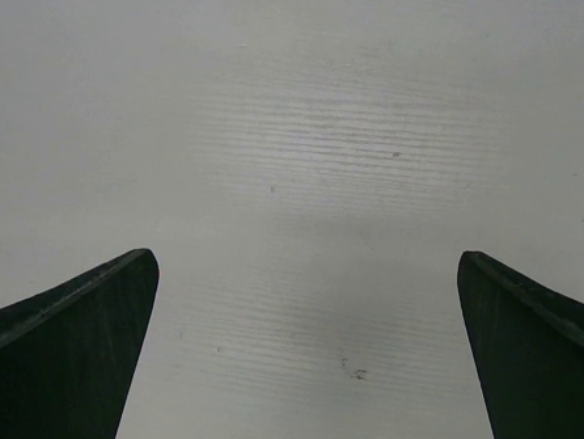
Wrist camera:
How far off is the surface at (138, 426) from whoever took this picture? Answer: Depth: 0.321 m.
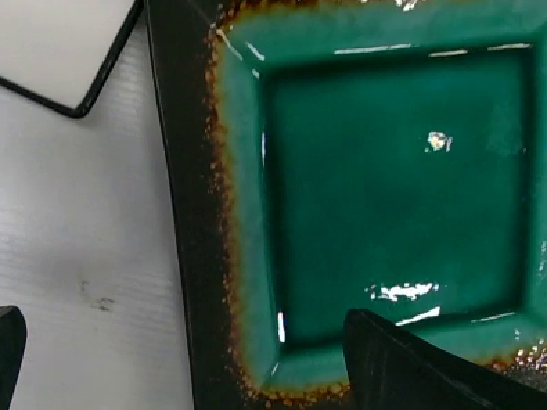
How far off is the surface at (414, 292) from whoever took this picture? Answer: Depth: 0.246 m.
